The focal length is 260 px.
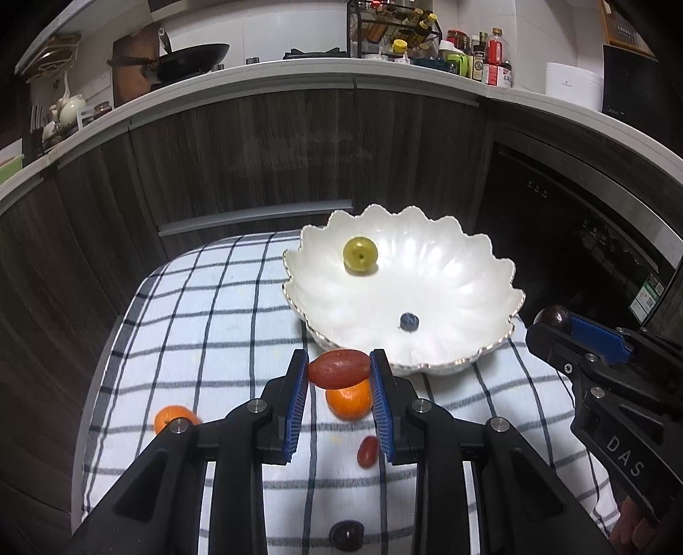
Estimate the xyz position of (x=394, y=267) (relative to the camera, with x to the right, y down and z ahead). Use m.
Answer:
(0.082, -0.036, 0.379)

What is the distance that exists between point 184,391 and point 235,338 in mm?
89

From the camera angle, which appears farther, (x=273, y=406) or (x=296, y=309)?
(x=296, y=309)

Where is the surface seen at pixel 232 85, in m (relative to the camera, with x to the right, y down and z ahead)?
(-0.243, -0.473, 0.427)

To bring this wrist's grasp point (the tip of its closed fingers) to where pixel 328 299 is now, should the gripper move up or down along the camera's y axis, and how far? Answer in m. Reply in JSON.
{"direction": "up", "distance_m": 0.025}

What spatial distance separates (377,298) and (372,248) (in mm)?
67

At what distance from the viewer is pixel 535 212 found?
482mm

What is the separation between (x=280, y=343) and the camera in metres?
0.29

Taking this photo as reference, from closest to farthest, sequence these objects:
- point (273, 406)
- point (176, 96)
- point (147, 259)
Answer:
point (273, 406) → point (176, 96) → point (147, 259)

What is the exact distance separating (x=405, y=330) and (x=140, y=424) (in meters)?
0.32

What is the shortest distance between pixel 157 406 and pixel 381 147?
695 mm

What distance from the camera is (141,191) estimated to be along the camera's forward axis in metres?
0.54

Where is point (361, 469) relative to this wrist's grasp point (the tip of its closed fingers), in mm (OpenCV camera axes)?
(20, 117, 56)

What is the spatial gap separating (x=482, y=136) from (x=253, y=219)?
2.323ft

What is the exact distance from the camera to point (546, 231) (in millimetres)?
459

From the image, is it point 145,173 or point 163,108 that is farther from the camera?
point 145,173

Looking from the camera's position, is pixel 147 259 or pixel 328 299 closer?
pixel 328 299

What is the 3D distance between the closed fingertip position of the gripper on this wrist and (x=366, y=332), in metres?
0.17

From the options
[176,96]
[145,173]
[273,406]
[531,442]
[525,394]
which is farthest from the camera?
[145,173]

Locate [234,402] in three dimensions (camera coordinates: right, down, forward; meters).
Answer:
(-0.104, 0.111, 0.231)

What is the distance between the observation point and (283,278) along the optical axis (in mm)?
372

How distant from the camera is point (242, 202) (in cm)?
64.3

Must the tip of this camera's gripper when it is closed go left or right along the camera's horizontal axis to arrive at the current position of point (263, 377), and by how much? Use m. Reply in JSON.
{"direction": "left", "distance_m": 0.078}

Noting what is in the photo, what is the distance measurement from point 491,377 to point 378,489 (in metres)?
0.17

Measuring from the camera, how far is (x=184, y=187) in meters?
0.57

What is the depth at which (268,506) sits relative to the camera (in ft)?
0.52

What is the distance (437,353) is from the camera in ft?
0.86
